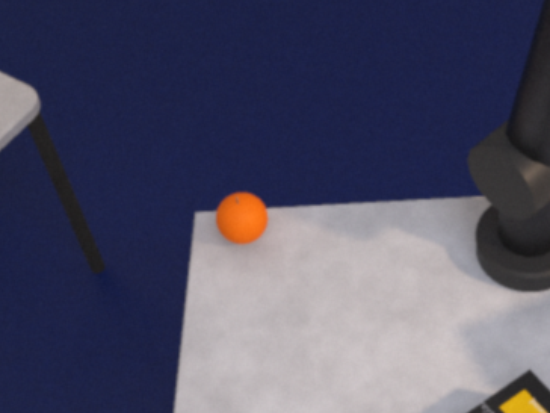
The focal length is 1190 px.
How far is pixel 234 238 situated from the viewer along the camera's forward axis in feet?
4.567

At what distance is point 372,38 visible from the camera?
259.3cm

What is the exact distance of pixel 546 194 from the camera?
1.192m

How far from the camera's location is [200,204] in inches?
92.85

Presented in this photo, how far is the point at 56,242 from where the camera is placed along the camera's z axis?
2348 mm

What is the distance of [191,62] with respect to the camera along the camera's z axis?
2623 mm

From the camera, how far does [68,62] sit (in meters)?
2.677

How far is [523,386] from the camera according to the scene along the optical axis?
1.172 m

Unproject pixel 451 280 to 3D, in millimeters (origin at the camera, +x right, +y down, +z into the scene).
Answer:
(201, 85, 1346)

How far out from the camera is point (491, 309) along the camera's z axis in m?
1.313
